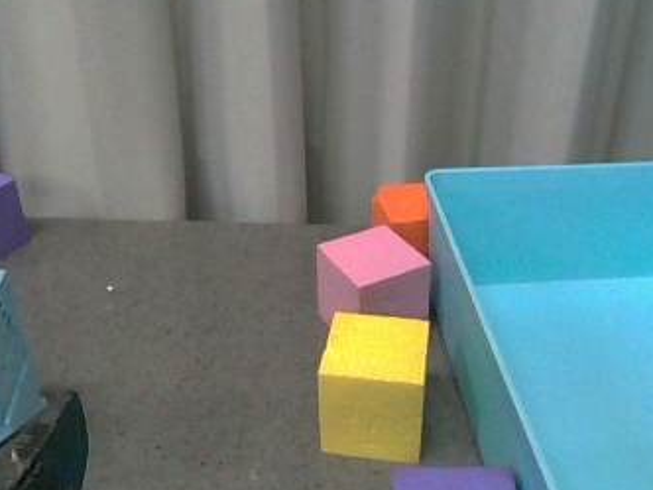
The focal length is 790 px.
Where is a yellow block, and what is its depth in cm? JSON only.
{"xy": [372, 374], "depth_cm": 43.0}
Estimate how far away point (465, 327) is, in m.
0.464
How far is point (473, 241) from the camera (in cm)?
59.9
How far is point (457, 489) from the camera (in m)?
0.365
